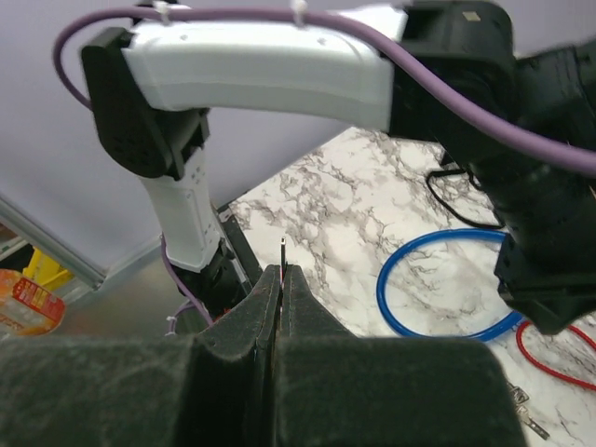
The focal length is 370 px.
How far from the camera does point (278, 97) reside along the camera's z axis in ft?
0.768

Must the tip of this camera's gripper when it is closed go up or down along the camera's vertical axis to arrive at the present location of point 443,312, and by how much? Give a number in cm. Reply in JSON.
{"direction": "down", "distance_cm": 9.3}

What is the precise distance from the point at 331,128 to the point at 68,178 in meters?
0.568

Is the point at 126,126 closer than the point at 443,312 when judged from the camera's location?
Yes

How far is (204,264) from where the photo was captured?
0.491 meters

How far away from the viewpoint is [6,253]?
197.1 cm

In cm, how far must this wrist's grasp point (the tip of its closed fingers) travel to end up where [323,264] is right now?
45.6

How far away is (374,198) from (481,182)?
0.422 metres

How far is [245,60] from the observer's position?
0.725ft

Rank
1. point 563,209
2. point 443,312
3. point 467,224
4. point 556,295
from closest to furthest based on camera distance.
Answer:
point 563,209 < point 556,295 < point 443,312 < point 467,224

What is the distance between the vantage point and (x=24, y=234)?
67.4 cm

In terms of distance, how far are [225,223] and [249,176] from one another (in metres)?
0.135

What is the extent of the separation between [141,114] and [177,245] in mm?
229

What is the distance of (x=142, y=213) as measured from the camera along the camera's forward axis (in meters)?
0.789

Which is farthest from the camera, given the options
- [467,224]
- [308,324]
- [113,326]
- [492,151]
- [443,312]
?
[113,326]

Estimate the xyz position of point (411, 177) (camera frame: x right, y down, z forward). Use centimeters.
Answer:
(19.9, -8.6, 65.7)

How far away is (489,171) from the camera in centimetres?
22.0

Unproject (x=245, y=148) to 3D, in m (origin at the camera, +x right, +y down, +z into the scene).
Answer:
(-0.123, -0.171, 0.813)

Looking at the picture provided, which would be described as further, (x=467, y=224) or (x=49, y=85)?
(x=49, y=85)

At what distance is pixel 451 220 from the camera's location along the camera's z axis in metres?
0.562

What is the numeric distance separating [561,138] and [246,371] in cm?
21.6

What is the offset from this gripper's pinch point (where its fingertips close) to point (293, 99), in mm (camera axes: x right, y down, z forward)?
(2, -100, 83)

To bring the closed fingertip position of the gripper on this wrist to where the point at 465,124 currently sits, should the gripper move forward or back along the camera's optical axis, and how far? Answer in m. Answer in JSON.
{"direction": "forward", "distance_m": 0.044}

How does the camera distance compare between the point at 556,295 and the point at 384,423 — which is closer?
the point at 384,423

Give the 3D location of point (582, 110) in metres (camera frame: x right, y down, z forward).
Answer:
(0.141, -0.057, 0.180)

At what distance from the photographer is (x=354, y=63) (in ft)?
0.653

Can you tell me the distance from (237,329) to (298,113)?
0.185 meters
